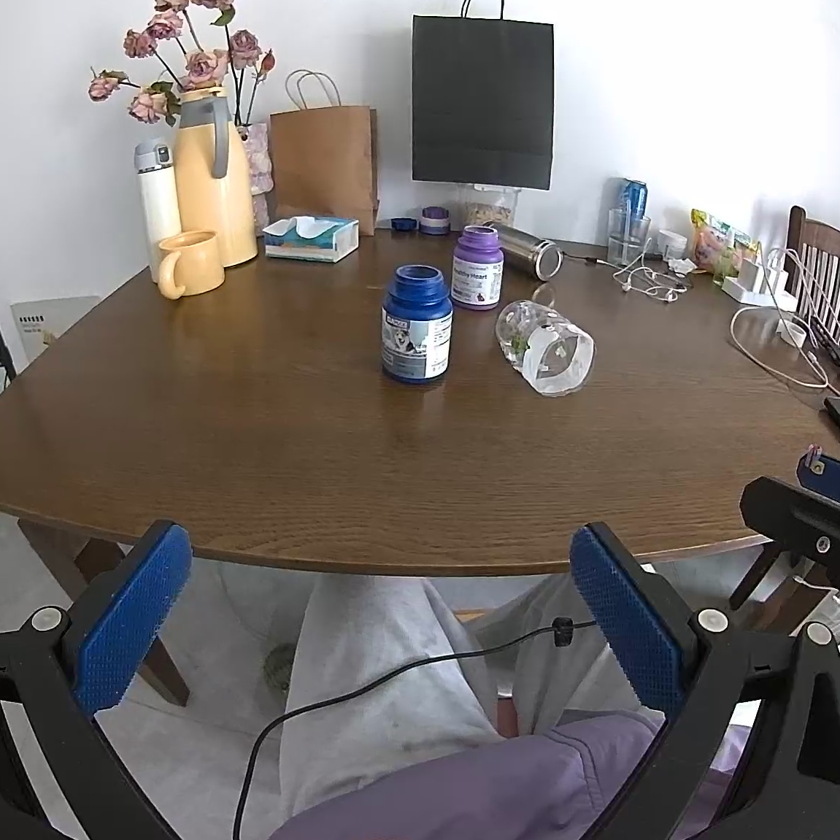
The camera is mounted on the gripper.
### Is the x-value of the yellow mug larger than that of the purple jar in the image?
no

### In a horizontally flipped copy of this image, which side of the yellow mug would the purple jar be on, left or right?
left

